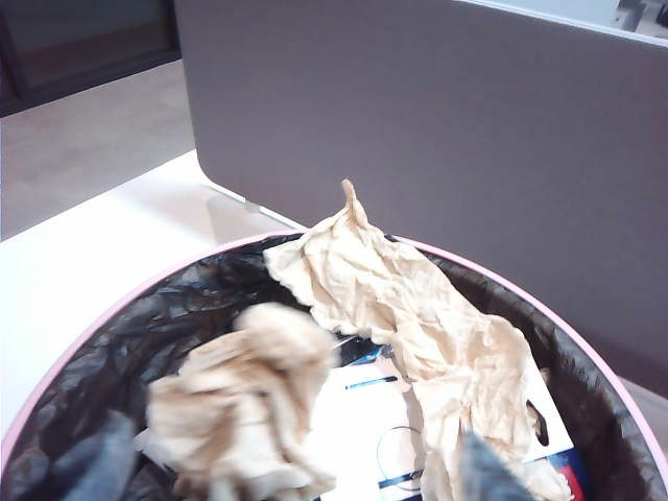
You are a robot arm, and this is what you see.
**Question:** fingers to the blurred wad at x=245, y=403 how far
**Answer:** ~6.5 centimeters.

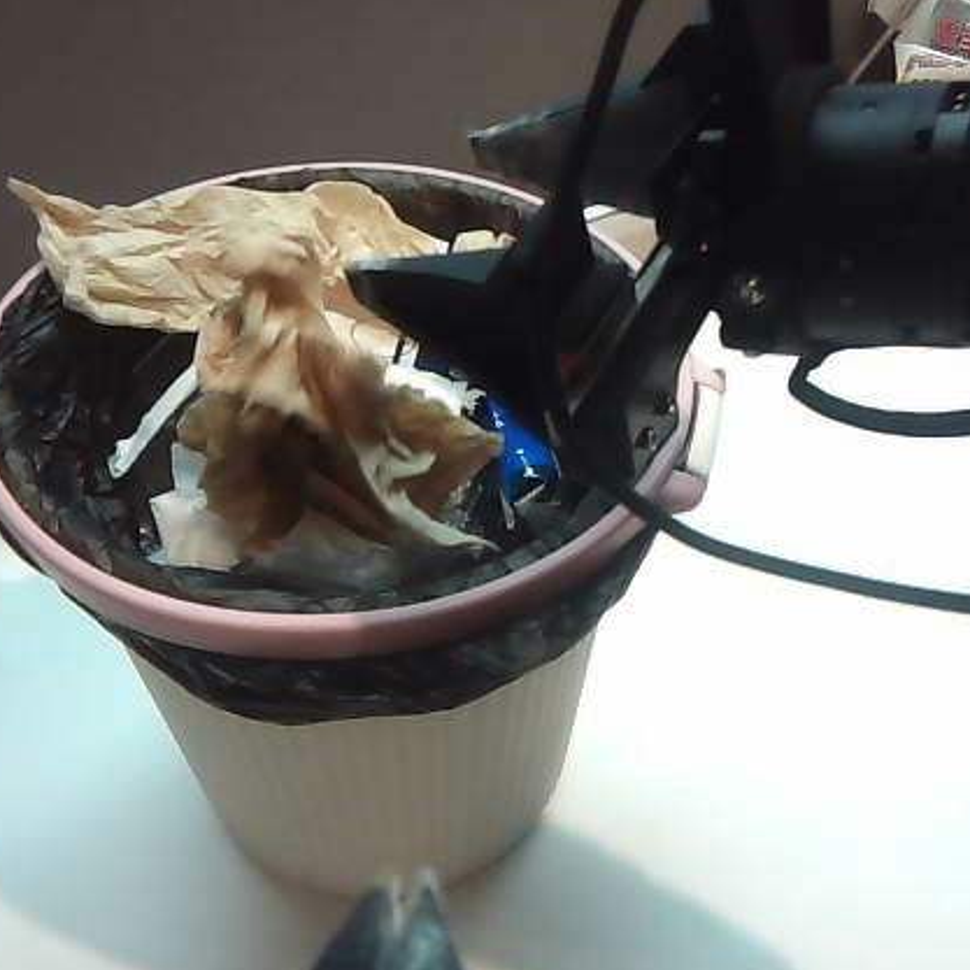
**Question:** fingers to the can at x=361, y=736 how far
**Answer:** ~27.7 centimeters.

